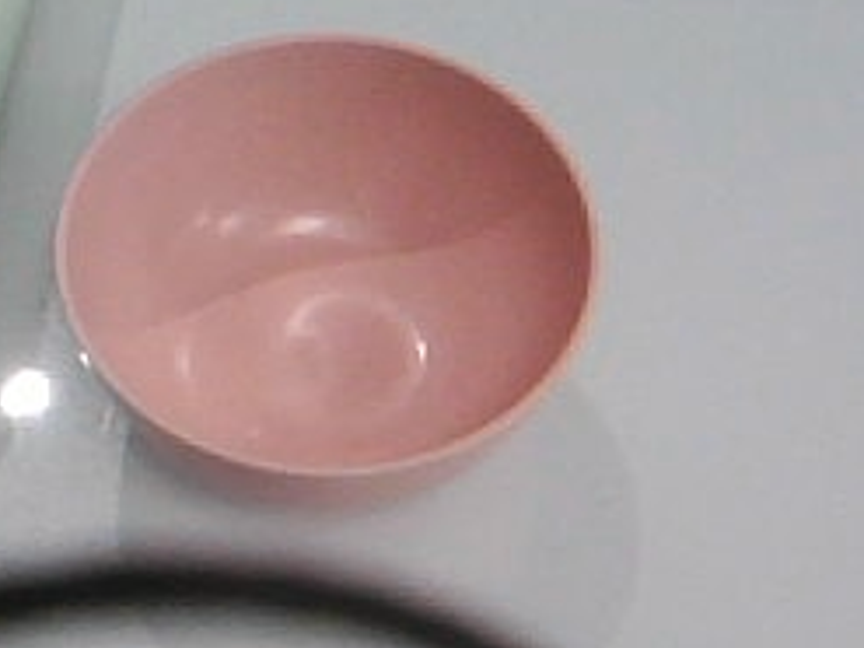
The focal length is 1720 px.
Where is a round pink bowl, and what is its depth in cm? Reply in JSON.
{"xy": [330, 250], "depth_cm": 47.6}
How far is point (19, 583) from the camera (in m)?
0.444
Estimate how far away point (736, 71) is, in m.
0.527
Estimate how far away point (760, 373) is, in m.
0.475
